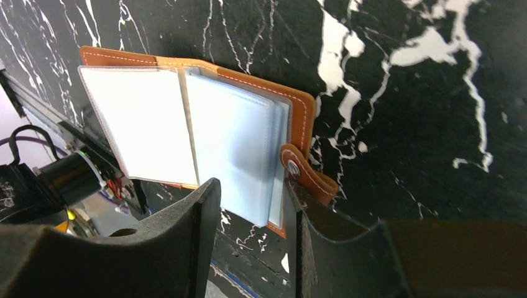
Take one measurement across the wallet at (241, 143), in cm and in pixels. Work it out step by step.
Real size ≈ 15.6 cm
Opposite edges: (83, 82), (331, 179)
Size in the image = √((331 − 83)² + (179 − 82)²) = 266 px
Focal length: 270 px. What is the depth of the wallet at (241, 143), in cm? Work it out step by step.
Depth = focal length × real size / size in the image = 270 × 15.6 / 266 = 15.8 cm
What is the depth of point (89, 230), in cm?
73.0
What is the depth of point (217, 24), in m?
0.135
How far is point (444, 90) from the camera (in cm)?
9.0
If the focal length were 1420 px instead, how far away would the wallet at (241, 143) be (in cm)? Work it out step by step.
Depth = focal length × real size / size in the image = 1420 × 15.6 / 266 = 83.3 cm
